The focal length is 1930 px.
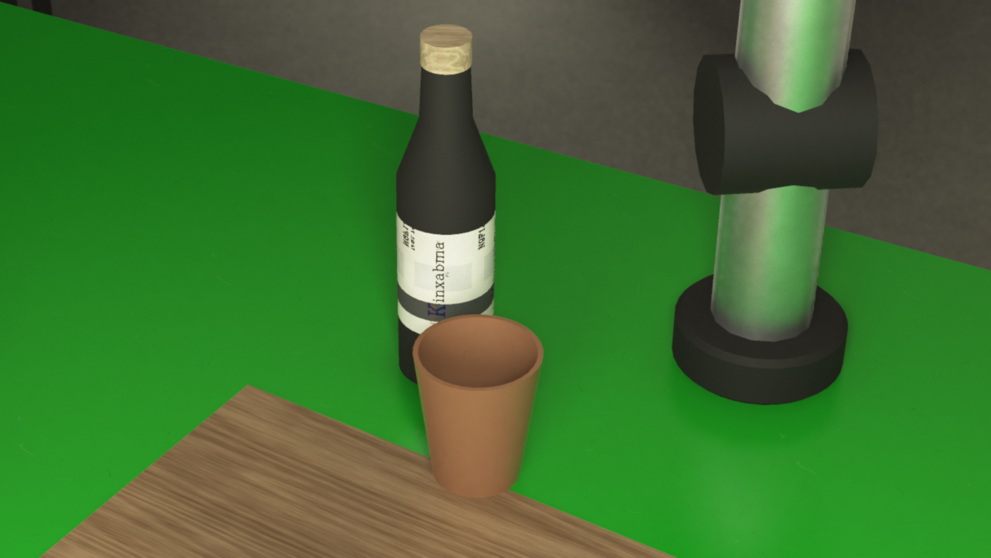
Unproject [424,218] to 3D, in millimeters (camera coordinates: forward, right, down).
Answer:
(1144, -42, -36)

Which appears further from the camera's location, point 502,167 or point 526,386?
point 502,167

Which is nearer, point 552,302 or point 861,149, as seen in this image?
point 861,149

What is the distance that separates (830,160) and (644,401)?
0.20 m

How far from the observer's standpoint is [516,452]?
111.4 centimetres

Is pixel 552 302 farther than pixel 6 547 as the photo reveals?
Yes

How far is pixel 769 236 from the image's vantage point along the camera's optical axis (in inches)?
45.59

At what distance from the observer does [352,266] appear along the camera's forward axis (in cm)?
132.6

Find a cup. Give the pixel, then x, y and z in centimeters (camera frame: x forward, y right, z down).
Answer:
(476, 418), at (108.1, -1.0, 7.8)

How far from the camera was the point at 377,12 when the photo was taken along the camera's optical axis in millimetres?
3329

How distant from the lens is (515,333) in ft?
3.68

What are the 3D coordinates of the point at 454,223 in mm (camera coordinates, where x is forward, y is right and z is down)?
(1144, -24, -33)

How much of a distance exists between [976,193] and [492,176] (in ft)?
6.06

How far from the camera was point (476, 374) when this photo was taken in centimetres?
114.3

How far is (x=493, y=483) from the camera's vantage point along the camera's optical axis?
1.12m

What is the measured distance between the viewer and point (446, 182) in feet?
3.71

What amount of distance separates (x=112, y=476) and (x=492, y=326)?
0.24 metres

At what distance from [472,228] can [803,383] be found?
0.23 m
